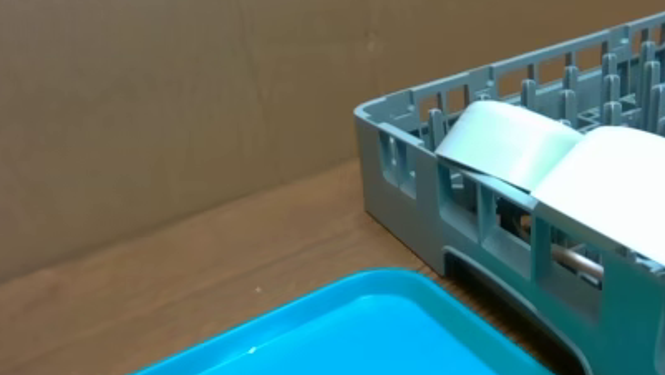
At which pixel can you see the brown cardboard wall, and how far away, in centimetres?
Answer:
column 165, row 85, 55.6 cm
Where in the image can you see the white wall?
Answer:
Not in this picture
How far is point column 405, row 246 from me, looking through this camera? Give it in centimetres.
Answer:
46.3
